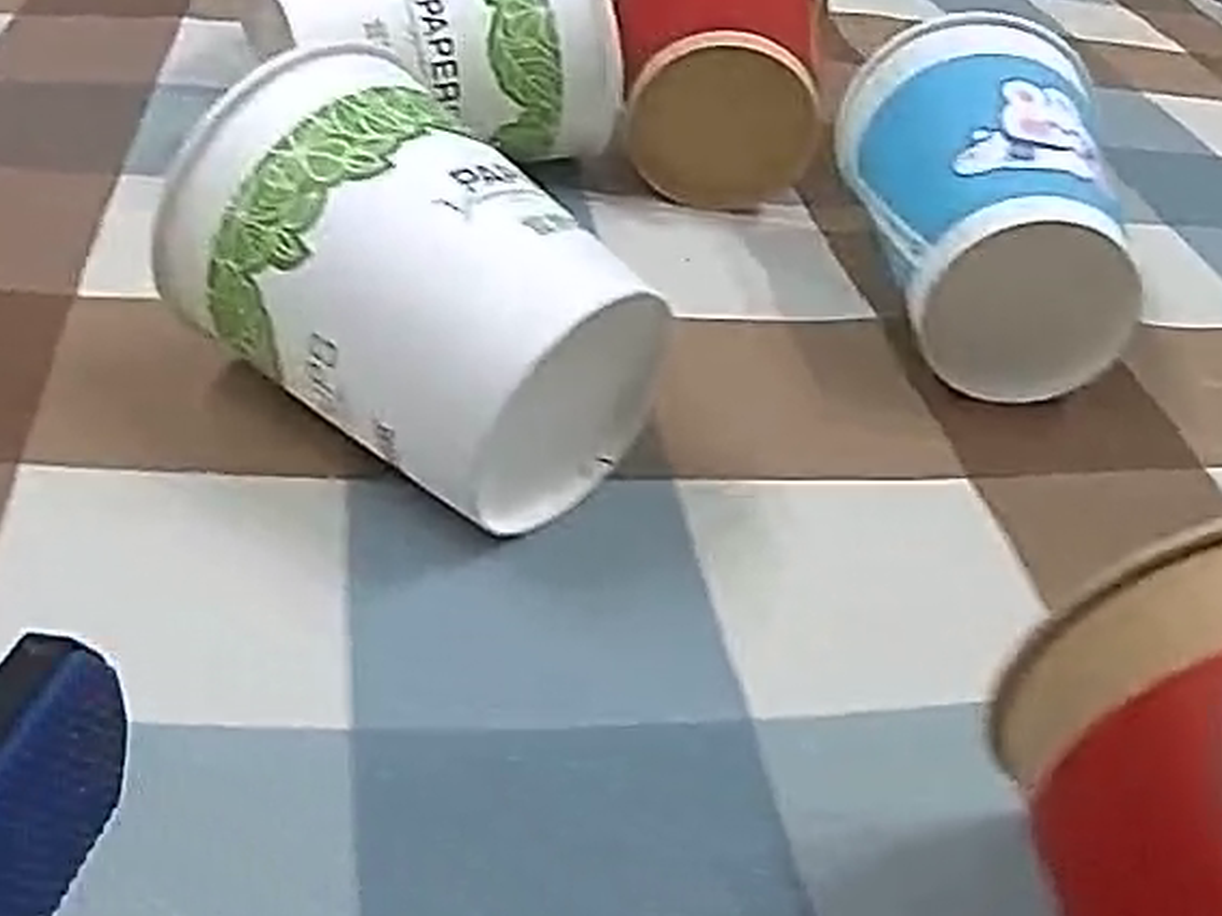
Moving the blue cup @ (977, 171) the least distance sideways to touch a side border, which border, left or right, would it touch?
Right
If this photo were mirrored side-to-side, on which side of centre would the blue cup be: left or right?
Left
